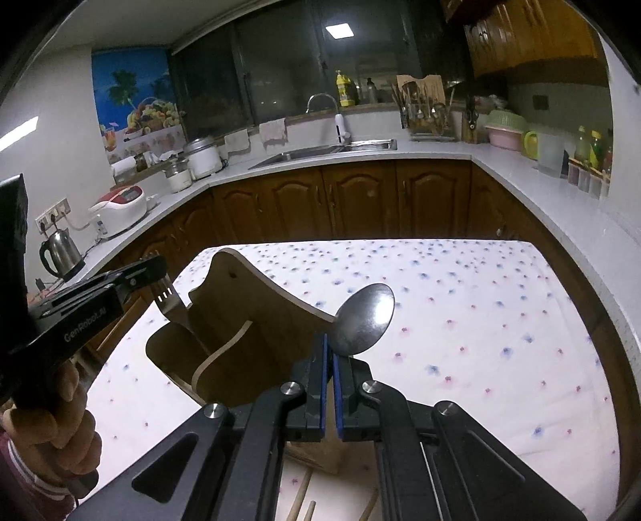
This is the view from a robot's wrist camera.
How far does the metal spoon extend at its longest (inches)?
around 1.4 in
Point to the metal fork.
(166,299)
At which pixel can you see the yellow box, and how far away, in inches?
No yellow box in view, so I can't say.
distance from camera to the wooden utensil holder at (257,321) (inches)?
Looks like 6.2 in.
